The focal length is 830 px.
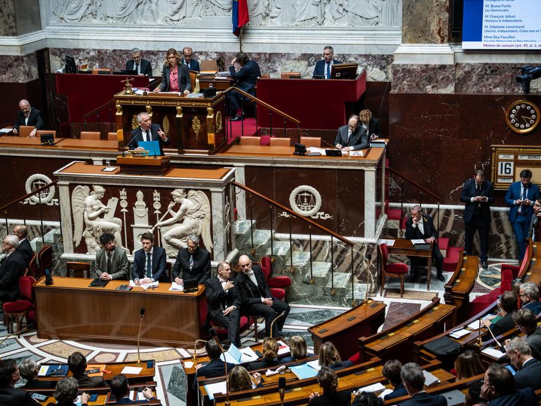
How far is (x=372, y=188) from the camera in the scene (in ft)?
39.0

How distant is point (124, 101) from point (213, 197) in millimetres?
2377

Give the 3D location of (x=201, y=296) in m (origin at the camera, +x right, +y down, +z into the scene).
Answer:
(-0.85, 1.15, 10.32)

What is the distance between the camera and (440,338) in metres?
8.32

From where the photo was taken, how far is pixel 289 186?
12.3 metres

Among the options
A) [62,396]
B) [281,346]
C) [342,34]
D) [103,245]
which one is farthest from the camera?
[342,34]

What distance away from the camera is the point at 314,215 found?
1228 centimetres

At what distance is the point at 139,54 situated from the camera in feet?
50.8

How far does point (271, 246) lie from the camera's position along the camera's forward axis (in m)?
11.9

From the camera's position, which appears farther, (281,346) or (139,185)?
(139,185)

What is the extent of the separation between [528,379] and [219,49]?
10.7 metres

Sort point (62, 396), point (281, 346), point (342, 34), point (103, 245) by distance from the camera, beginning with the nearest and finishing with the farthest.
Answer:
point (62, 396) → point (281, 346) → point (103, 245) → point (342, 34)

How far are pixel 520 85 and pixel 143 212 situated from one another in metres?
6.22

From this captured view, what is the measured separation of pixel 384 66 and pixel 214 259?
5607mm

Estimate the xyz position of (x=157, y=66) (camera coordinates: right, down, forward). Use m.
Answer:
(-2.19, -2.64, 16.12)

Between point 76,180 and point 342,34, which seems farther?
point 342,34

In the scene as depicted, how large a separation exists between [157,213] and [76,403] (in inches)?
164

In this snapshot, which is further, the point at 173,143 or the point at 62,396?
the point at 173,143

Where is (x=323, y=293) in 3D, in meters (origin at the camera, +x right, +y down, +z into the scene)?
(0.75, 1.28, 11.81)

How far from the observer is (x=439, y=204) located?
13.5 metres

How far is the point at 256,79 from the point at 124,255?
4961 mm

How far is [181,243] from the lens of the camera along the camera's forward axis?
37.3 ft

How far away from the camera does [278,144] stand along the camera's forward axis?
1263 centimetres
